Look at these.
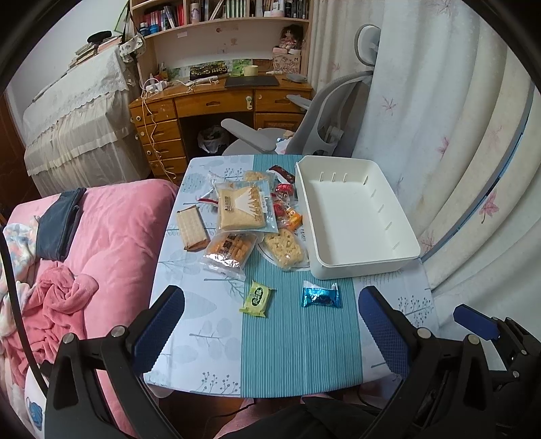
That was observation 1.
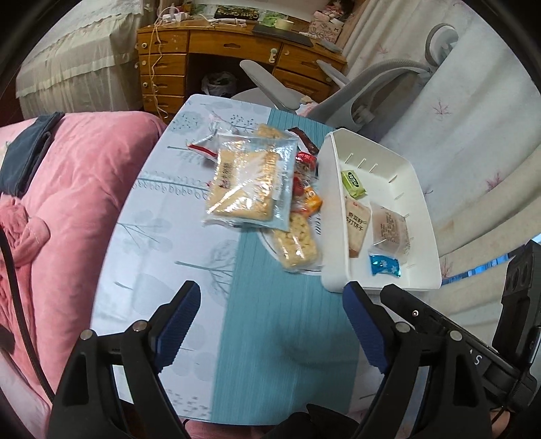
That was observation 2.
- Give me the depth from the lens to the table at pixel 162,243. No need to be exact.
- 28 cm.
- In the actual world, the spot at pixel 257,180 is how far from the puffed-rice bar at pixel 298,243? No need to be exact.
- 11 cm.
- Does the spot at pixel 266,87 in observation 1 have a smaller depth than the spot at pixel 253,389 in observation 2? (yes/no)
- No.
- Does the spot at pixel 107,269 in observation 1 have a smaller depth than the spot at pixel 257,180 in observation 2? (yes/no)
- No.
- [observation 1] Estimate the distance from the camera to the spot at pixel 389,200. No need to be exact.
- 48 cm.
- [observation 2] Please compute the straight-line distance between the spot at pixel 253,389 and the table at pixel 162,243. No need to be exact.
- 25 cm.
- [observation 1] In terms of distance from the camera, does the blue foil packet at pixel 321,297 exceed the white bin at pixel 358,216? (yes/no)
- No.
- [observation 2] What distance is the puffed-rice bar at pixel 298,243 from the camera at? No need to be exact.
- 31 cm.
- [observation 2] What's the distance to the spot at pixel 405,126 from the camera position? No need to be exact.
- 47 cm.
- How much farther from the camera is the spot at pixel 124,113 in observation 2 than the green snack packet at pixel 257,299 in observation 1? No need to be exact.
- 13 cm.
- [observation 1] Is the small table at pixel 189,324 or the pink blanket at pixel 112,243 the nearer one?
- The small table.
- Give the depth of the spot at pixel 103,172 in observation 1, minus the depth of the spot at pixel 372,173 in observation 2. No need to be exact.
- 75 cm.
